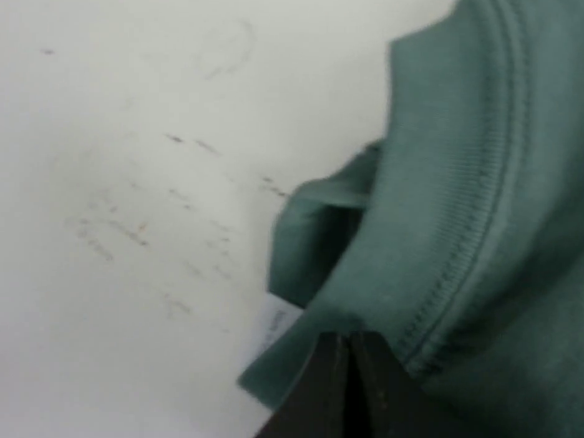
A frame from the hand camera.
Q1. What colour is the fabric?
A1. The fabric is a dull, dark green.

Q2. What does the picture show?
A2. A crumpled piece of green fabric with a stitched seam lies on a scuffed white surface, with a dark, blurry shape at the bottom edge.

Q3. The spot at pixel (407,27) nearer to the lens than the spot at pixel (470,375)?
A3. No

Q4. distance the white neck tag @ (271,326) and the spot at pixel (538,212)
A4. 0.075m

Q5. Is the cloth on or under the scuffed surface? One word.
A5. On

